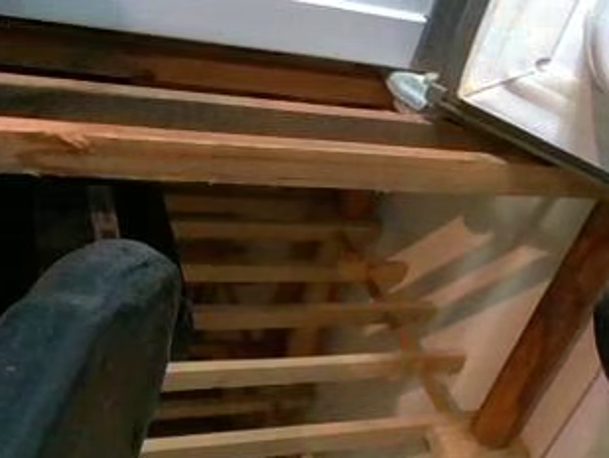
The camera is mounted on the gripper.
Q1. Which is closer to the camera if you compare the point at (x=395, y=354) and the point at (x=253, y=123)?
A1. The point at (x=253, y=123).

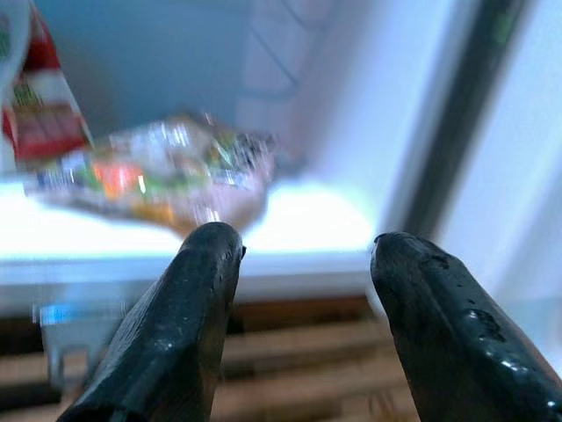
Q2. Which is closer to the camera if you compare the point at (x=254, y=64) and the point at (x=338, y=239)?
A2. The point at (x=338, y=239).

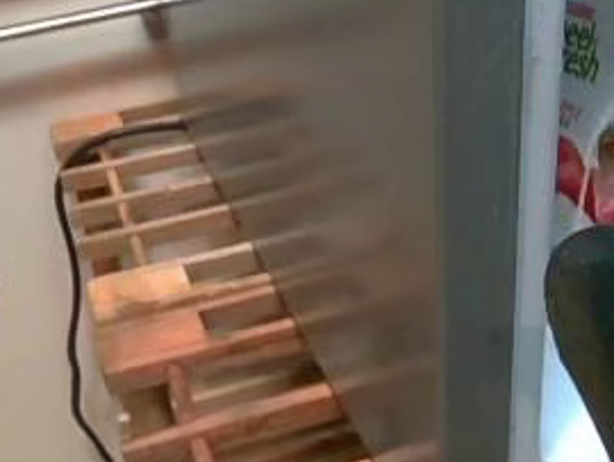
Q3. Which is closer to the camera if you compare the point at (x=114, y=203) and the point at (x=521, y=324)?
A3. The point at (x=521, y=324).

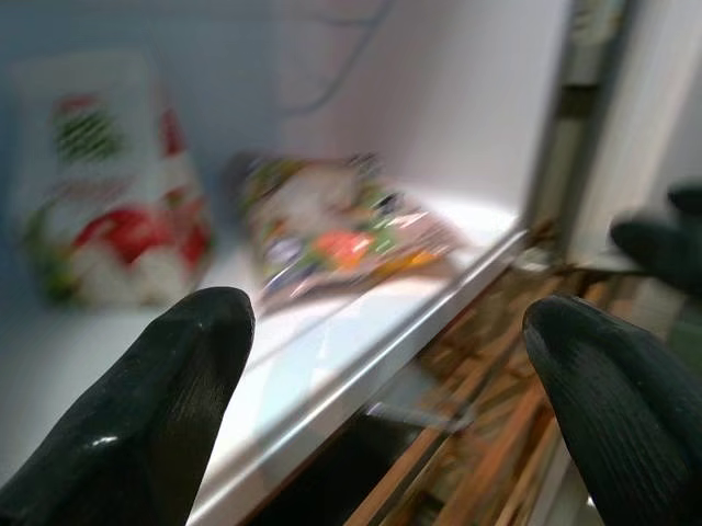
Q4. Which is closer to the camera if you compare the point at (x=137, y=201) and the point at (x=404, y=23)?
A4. The point at (x=137, y=201).

